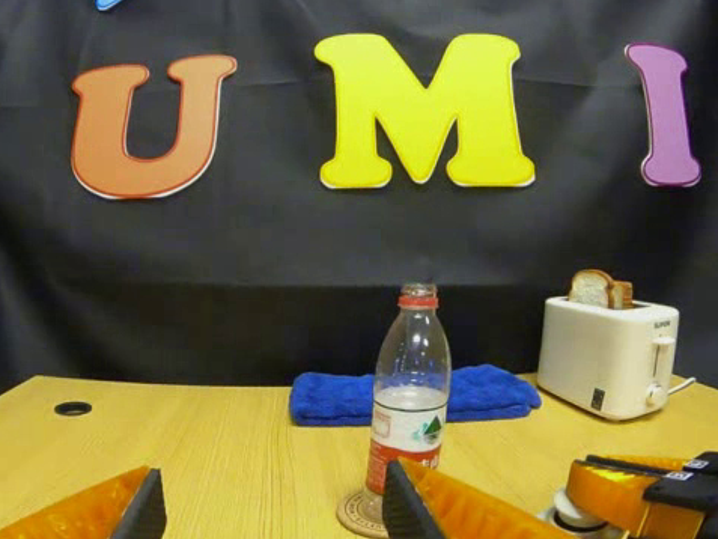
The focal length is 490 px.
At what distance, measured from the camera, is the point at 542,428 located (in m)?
0.524

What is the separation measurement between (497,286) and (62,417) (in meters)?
0.629

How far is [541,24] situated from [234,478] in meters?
0.867

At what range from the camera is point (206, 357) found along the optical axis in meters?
0.680

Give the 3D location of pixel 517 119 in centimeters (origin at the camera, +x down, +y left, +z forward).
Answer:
(-26.4, -25.6, 69.2)

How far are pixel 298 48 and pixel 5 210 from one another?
22.29 inches

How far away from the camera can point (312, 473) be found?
414 millimetres

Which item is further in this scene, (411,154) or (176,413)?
(411,154)

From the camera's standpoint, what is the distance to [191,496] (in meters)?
0.346

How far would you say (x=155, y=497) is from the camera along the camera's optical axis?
0.391 ft

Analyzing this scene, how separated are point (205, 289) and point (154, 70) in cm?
42.2

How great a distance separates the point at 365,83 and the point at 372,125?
0.262ft

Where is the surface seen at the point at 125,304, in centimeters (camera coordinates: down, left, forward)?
(6.2, 35.0, 65.6)

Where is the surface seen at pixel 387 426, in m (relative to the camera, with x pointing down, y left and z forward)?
(0.126, -0.023, 0.323)

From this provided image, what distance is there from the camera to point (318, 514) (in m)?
0.340

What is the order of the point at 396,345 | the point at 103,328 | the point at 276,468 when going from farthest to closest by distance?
the point at 103,328
the point at 276,468
the point at 396,345

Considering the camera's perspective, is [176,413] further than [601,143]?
No

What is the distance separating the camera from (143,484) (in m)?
0.119

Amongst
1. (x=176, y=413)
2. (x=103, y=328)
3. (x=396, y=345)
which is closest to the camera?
(x=396, y=345)

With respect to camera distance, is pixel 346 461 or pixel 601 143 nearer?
pixel 346 461

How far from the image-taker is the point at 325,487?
0.388 meters

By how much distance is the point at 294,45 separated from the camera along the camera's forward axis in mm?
685

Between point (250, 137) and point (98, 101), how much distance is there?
27.3cm
